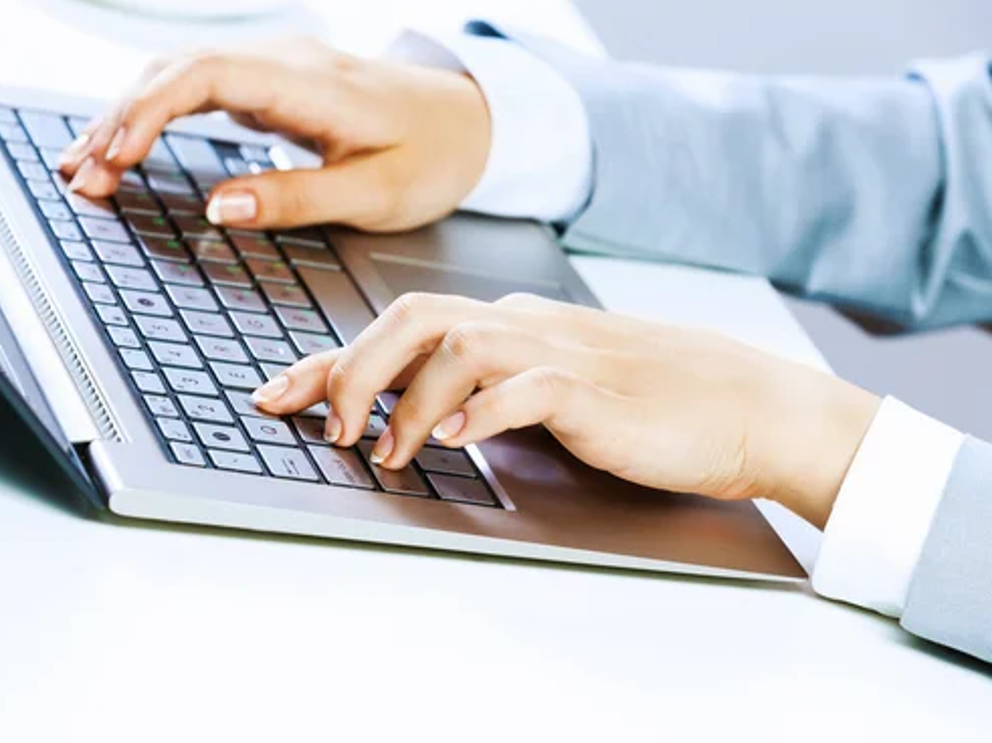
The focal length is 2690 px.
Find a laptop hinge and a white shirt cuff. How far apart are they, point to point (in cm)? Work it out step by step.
Laptop hinge: pixel (1, 277), depth ≈ 84.0 cm
White shirt cuff: pixel (885, 509), depth ≈ 85.3 cm
Gap in the image plane ≈ 28.8 cm
Depth gap = 85.3 - 84.0 = 1.3 cm
Distance = √(gap in the image plane² + depth gap²) = √(28.8² + 1.3²) = 28.8 cm
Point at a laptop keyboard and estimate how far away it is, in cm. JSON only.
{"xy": [209, 311], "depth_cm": 85.4}
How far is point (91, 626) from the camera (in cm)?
71.1
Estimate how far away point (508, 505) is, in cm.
80.6
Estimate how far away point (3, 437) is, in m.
0.781
